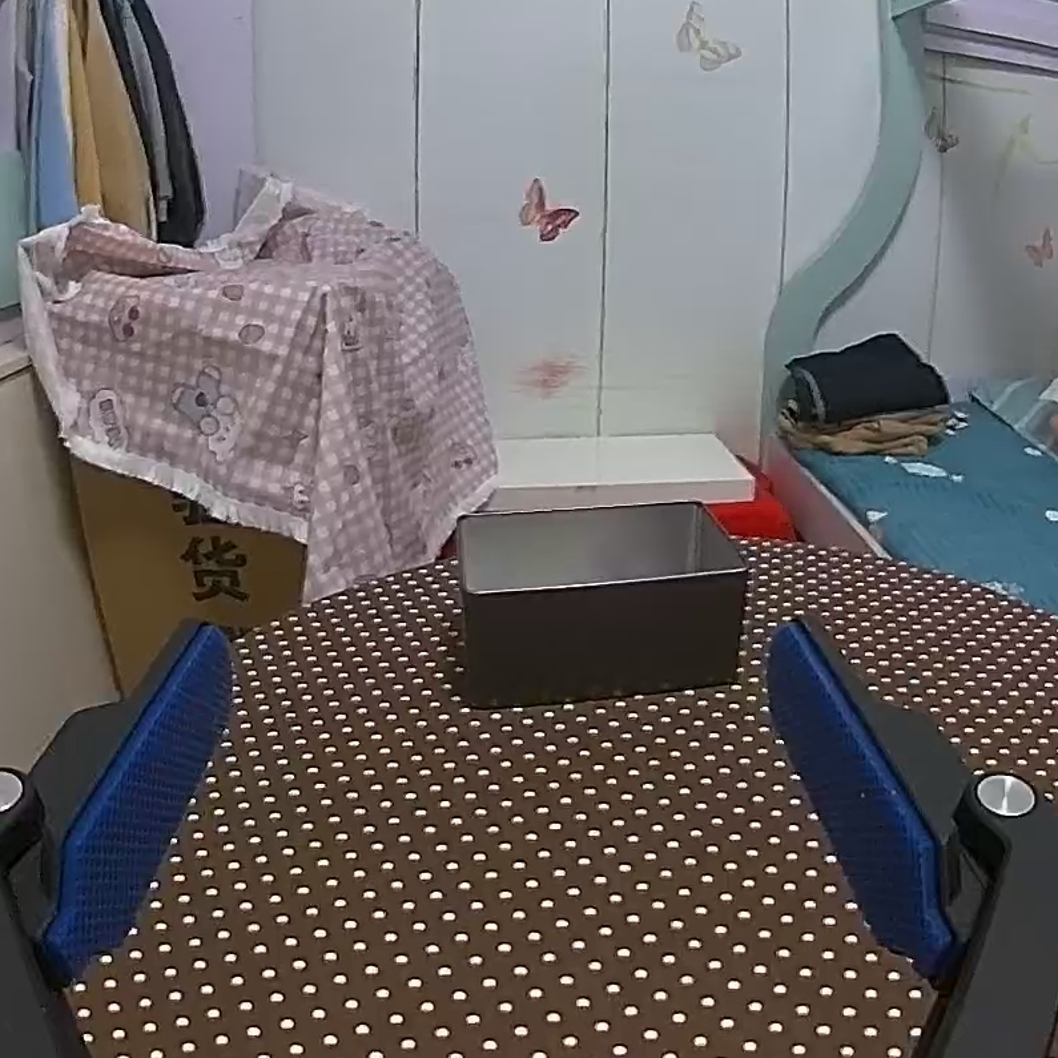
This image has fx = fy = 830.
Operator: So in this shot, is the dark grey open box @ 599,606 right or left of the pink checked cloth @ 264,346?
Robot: right
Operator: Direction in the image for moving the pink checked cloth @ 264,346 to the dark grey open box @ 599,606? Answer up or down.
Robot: down
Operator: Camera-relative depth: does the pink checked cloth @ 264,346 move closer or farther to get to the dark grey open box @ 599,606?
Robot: closer
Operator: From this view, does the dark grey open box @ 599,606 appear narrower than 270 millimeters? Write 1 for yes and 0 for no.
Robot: 1
